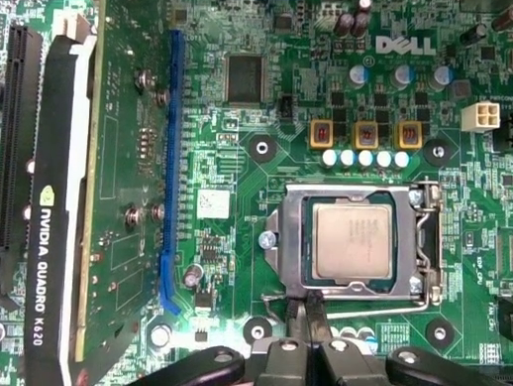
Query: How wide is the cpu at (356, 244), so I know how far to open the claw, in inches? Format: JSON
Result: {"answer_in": 1.3}
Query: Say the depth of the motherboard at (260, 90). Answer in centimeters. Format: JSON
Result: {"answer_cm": 16.8}
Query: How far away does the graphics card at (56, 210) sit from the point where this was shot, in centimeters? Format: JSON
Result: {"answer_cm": 9.2}
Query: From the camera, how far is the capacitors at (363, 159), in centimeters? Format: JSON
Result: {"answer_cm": 15.9}
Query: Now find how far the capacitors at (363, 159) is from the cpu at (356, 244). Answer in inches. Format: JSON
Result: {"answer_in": 1.4}
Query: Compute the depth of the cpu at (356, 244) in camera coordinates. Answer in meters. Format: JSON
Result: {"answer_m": 0.159}
